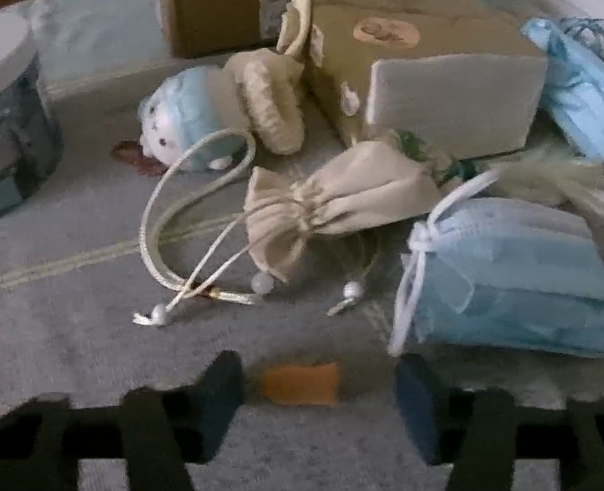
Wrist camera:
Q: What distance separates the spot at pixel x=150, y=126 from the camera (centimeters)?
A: Around 21.6 cm.
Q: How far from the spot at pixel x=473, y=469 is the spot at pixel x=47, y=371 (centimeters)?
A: Around 15.2 cm.
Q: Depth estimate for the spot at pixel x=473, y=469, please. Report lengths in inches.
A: Around 2.7 in.
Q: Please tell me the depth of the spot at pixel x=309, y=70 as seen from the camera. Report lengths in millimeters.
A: Around 269 mm.
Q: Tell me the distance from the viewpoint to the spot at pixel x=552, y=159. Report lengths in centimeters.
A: Around 24.2 cm.
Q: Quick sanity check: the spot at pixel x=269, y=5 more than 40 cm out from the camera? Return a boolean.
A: False
